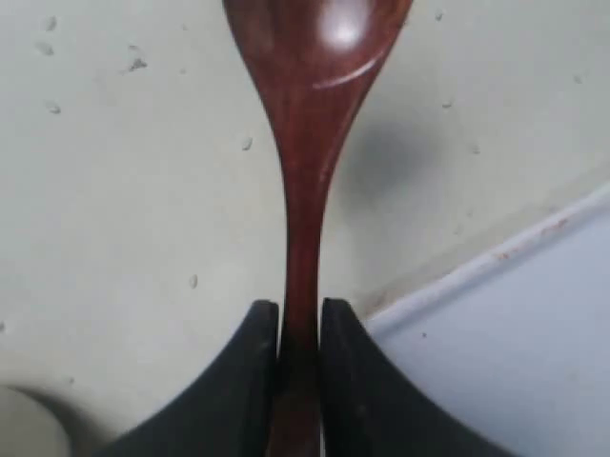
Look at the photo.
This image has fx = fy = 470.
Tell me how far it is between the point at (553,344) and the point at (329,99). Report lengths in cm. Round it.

17

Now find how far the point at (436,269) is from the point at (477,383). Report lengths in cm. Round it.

6

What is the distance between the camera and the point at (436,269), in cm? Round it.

19

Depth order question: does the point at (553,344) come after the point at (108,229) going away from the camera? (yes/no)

yes

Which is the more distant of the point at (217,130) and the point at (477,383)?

point at (477,383)

